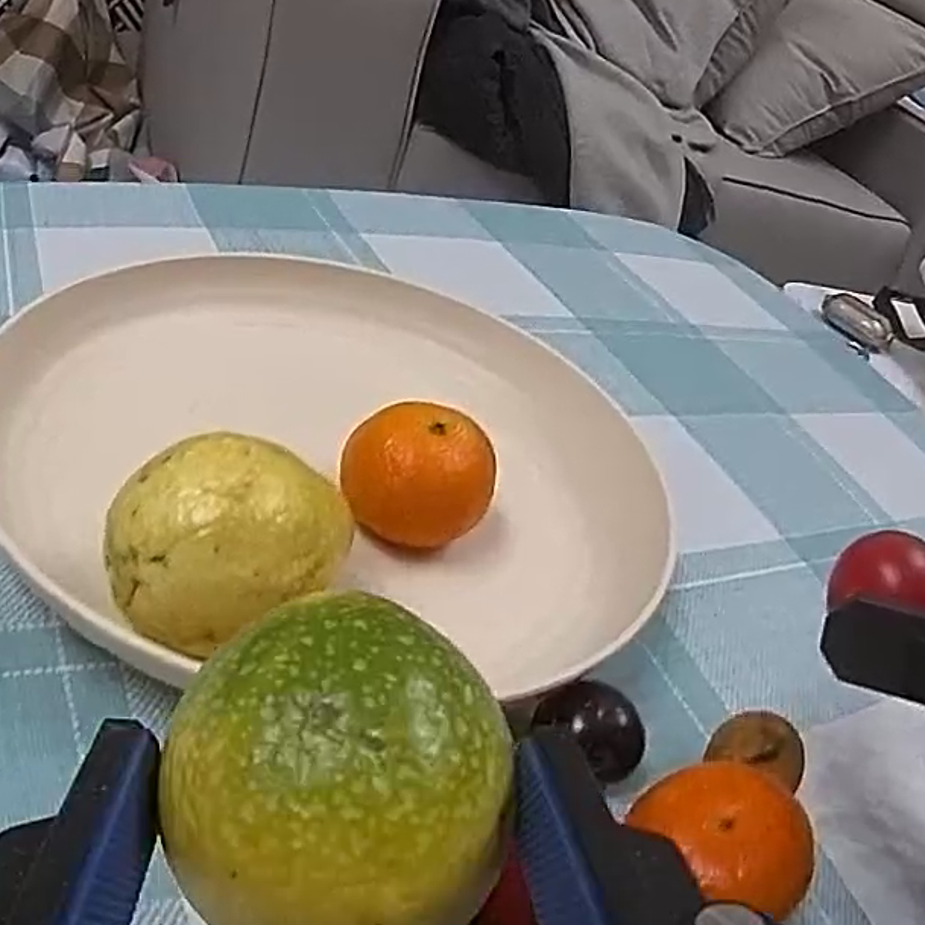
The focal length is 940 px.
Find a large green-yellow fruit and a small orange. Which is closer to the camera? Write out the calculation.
Large green-yellow fruit: at (339, 754), depth ≈ 10.3 cm
Small orange: at (415, 465), depth ≈ 23.1 cm
Comparison: 10.3 < 23.1
Closer to the camera: large green-yellow fruit
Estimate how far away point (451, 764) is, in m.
0.11
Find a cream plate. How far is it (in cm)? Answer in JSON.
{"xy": [128, 362], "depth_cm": 28.6}
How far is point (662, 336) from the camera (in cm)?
41.0
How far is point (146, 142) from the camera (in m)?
1.36
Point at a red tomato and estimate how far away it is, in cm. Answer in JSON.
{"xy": [895, 568], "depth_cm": 16.9}
